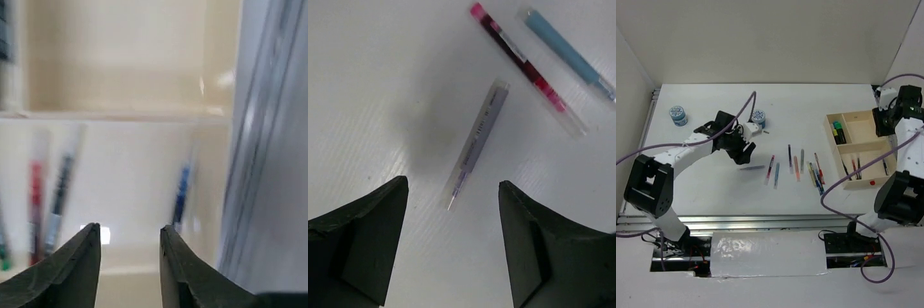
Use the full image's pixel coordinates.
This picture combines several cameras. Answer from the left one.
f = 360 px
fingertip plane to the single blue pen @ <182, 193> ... 13.3 cm
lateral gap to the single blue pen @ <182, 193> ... Right 4.3 cm
